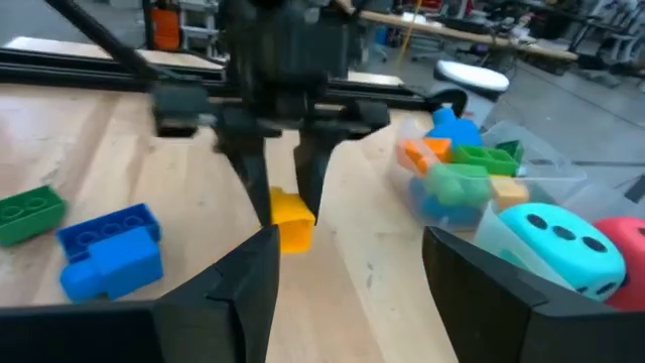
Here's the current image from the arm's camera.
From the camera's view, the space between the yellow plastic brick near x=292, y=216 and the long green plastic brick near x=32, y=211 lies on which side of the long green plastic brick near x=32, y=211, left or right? right
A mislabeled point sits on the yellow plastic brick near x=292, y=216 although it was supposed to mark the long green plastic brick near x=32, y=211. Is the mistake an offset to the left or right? right
